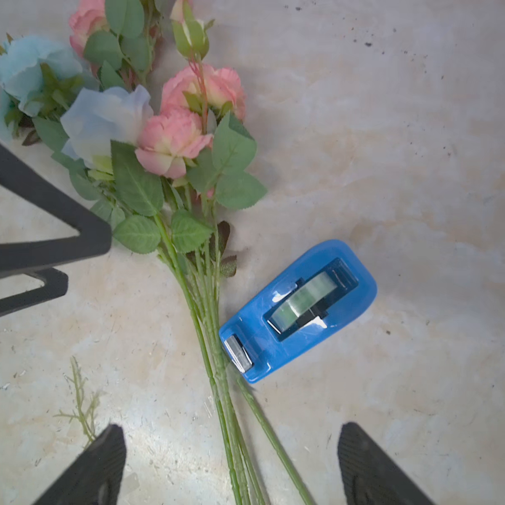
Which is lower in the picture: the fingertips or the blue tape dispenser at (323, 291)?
In the picture, the fingertips appear lower than the blue tape dispenser at (323, 291).
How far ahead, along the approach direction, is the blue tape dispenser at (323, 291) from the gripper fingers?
Estimated 3.8 inches.
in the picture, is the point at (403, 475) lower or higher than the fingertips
The point at (403, 475) is lower in the picture.
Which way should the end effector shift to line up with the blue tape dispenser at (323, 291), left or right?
The blue tape dispenser at (323, 291)? right.
